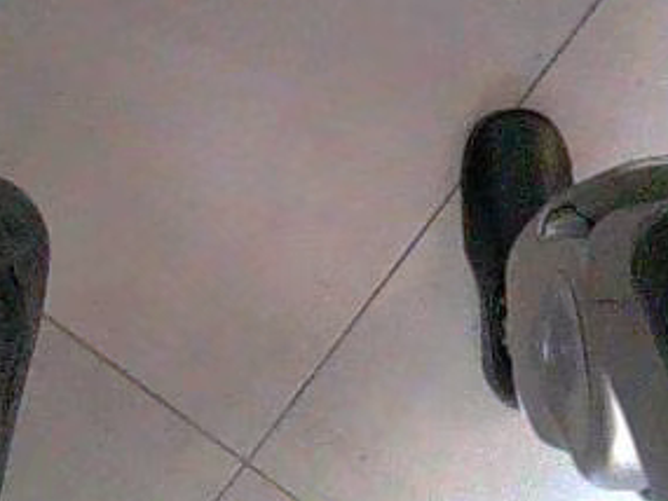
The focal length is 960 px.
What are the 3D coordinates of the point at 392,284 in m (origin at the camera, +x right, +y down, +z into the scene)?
(0.039, 0.021, 0.643)

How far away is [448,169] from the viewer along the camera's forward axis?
62.5cm

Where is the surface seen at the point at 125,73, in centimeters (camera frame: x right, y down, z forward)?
(-14.0, -12.0, 62.8)

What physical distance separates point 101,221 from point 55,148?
5.9cm

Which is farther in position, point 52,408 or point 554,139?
point 52,408

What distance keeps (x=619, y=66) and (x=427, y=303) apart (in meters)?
0.196

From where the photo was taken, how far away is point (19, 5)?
24.63 inches

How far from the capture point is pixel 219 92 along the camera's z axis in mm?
625

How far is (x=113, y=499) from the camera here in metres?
0.687

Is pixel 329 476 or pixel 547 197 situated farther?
pixel 329 476

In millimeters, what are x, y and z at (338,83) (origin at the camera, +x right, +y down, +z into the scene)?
(3, -110, 618)

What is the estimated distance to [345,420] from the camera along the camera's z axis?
26.16 inches

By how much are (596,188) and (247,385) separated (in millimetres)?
368

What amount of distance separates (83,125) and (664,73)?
0.381 meters

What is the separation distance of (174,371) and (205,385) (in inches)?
0.92

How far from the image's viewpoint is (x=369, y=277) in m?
0.643

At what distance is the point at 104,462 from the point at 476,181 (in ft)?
1.077

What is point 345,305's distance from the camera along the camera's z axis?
648 mm

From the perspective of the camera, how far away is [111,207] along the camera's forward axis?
64.6 cm

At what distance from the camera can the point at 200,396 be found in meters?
0.668
